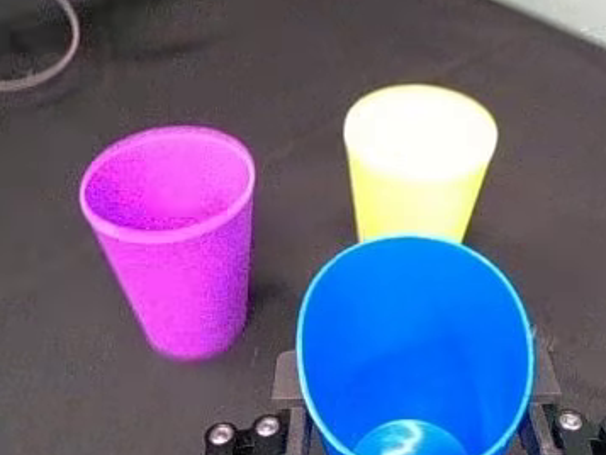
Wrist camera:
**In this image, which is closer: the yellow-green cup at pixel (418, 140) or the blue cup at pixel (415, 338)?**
blue cup

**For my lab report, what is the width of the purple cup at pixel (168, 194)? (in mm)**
56

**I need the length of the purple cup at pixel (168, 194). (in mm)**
93

